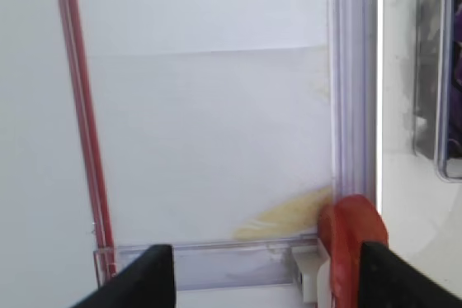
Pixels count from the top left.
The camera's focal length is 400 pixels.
to point at the red strip at (70, 16) how must the gripper move in left right and up down

left 11.7 centimetres; up 7.2 centimetres

Would a 30 centimetres advance of the TCP along its approach vector fall short of the red strip at (70, 16)?

no

